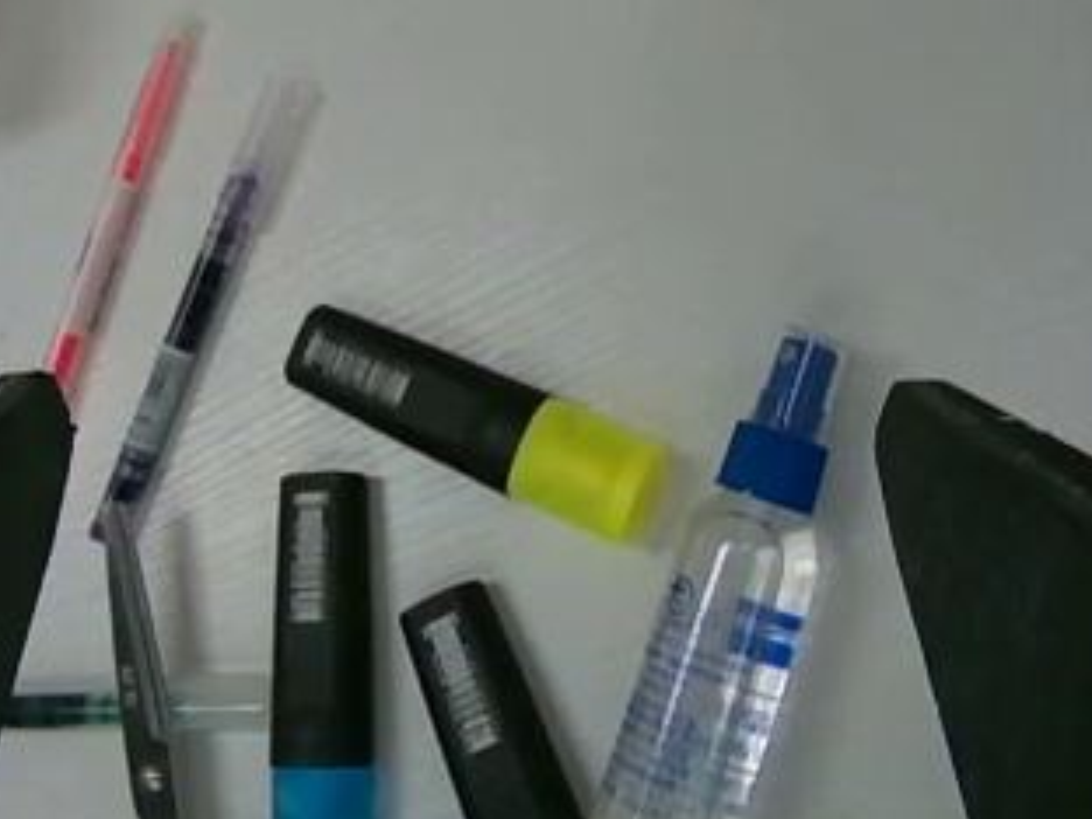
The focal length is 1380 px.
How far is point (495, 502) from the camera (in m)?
0.35
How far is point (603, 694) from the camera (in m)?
0.33
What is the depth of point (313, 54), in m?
0.40
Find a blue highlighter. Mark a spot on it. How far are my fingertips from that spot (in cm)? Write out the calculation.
Where the fingertips would meet: at (463, 408), depth ~ 14.9 cm
Blue highlighter: at (323, 561), depth ~ 35.1 cm
Ahead = object depth - fingertip depth = 35.1 - 14.9 = 20.2 cm
Right of the fingertips ~ -3.6 cm
Down from the fingertips ~ 6.8 cm
Total distance = sqrt(ahead**2 + right**2 + down**2) = sqrt(20.2**2 + (-3.6)**2 + 6.8**2) = 21.6 cm
